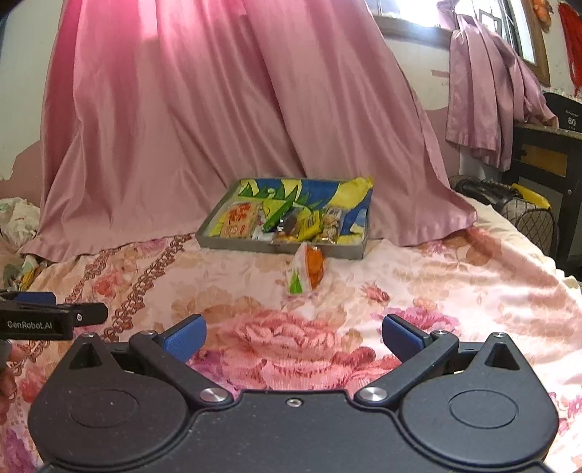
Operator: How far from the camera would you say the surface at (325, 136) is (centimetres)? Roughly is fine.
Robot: The surface at (325, 136) sits about 61 centimetres away.
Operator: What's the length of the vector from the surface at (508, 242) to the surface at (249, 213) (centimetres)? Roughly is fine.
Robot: Just about 50 centimetres.
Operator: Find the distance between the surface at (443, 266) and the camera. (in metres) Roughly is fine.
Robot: It's roughly 0.41 metres from the lens.
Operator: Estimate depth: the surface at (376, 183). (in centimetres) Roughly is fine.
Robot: Approximately 62 centimetres.
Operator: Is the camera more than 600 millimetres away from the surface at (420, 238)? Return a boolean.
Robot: false
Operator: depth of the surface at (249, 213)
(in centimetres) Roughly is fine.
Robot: Looks like 56 centimetres.
